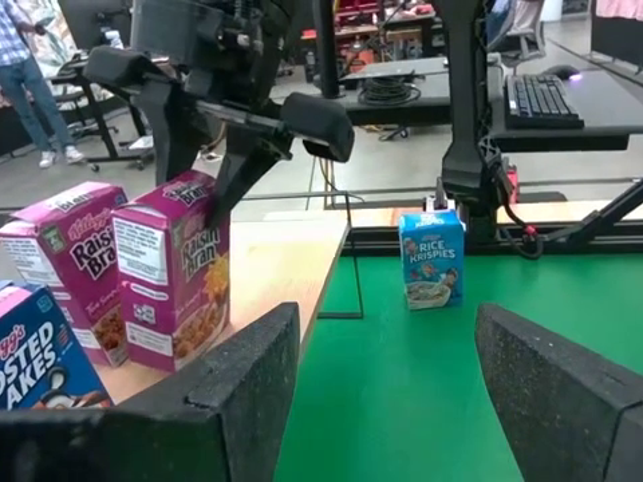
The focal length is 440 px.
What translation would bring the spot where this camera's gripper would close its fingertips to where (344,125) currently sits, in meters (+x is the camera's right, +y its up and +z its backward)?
(-0.002, 0.095, -0.172)

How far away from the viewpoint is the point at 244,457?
0.227 ft

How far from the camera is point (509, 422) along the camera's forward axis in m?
0.086

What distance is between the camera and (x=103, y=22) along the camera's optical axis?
379.8cm

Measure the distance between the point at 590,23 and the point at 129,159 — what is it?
563.9 cm

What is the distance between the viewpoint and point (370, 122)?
3.438 ft

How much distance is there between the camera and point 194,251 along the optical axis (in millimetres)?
295

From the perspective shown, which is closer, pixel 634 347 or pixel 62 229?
pixel 62 229

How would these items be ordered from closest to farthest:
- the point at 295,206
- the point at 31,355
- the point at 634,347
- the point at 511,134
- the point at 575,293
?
1. the point at 31,355
2. the point at 634,347
3. the point at 575,293
4. the point at 511,134
5. the point at 295,206

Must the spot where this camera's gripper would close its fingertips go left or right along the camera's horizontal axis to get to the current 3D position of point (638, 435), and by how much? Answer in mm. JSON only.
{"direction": "right", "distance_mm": 23}

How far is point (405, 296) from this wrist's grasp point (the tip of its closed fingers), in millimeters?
492

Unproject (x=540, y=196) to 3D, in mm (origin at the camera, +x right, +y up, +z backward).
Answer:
(1288, 264, -2465)

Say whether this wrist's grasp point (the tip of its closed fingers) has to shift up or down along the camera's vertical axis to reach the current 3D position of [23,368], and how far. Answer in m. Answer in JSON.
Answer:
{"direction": "down", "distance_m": 0.040}

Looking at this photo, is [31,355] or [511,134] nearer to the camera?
[31,355]

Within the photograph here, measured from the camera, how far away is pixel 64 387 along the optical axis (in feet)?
0.756

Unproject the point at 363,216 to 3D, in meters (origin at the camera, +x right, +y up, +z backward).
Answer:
(0.081, 0.047, -0.820)

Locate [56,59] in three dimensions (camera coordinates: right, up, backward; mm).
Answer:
(-2299, 1582, -3917)

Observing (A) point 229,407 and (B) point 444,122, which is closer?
(A) point 229,407

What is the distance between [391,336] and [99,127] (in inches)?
168.58

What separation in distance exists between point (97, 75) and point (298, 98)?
0.142 m

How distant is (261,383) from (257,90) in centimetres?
25.5

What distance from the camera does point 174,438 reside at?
4.8cm

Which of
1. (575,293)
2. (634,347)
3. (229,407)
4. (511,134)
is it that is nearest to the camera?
(229,407)

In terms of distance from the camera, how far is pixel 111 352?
1.096ft

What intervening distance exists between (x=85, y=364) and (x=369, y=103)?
36.02 inches

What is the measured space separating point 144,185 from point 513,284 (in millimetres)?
3468

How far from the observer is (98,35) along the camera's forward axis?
385.3cm
